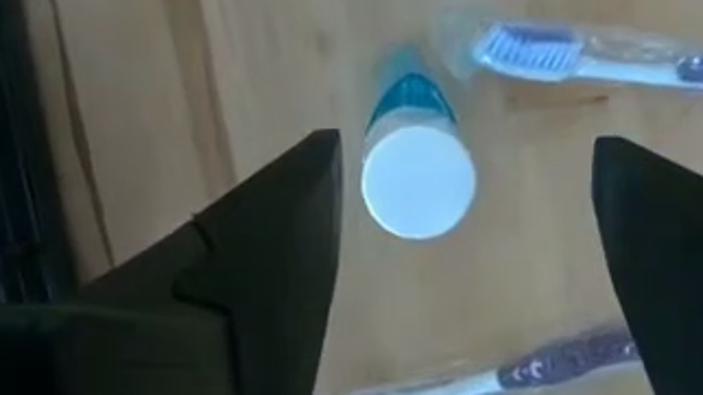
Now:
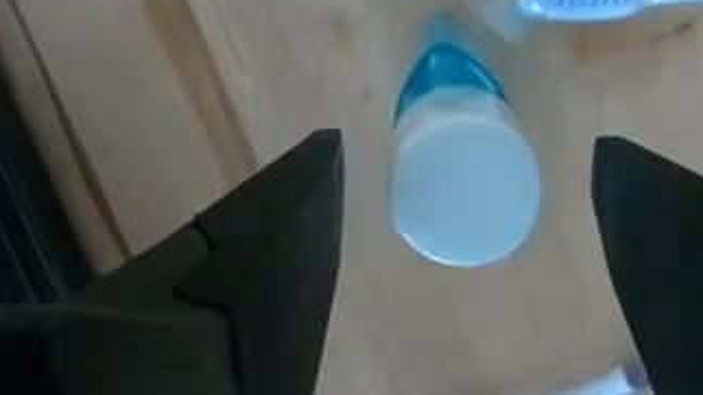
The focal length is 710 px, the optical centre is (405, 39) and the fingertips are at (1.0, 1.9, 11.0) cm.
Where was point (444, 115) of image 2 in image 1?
[411, 126]
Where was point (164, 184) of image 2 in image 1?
[143, 144]
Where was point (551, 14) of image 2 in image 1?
[497, 67]
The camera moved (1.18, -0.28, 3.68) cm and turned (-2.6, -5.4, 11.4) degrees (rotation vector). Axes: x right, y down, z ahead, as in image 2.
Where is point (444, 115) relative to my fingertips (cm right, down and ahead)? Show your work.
Match in image 1: (411, 126)
Lens distortion: small
Without the rotation = (411, 126) rotated by (2.6, 5.4, -11.4) degrees = (492, 85)
Parallax in x = 492 - 444 = 48 px
Pixels from centre = 492 - 405 = 87 px
Depth = (focal length * move right - pixels from centre * move ahead) / parallax = (710 * 1.18 - 87 * 3.68) / 48 = (837.8 - 320.16) / 48 = 517.64 / 48 = 10.8 cm
Right of the camera = (x - centre x) * depth / focal length = (444 - 405) * 10.8 / 710 = 0.6 cm
Down from the camera = (y - centre y) * depth / focal length = (115 - 39) * 10.8 / 710 = 1.2 cm
From the fingertips = (right, down, depth) - fingertips = (0.6, 1.2, 10.8) - (1.0, 1.9, 11.0) = (-0.4, -0.7, -0.2) cm
Between the fingers? yes
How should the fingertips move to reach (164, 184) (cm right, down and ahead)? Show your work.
Match in image 1: (143, 144)
Lens distortion: small
Without the rotation = (143, 144) rotated by (2.6, 5.4, -11.4) degrees = (239, 150)
Parallax in x = 239 - 164 = 75 px
Pixels from centre = 239 - 405 = -166 px
Depth = (focal length * move right - pixels from centre * move ahead) / parallax = (710 * 1.18 - (-166) * 3.68) / 75 = (837.8 - (-610.88)) / 75 = 1448.68 / 75 = 19.3 cm
Right of the camera = (x - centre x) * depth / focal length = (164 - 405) * 19.3 / 710 = -6.6 cm
Down from the camera = (y - centre y) * depth / focal length = (184 - 39) * 19.3 / 710 = 3.9 cm
From the fingertips = (right, down, depth) - fingertips = (-6.6, 3.9, 19.3) - (1.0, 1.9, 11.0) = (-7.6, 2.0, 8.3) cm
Between the fingers? no
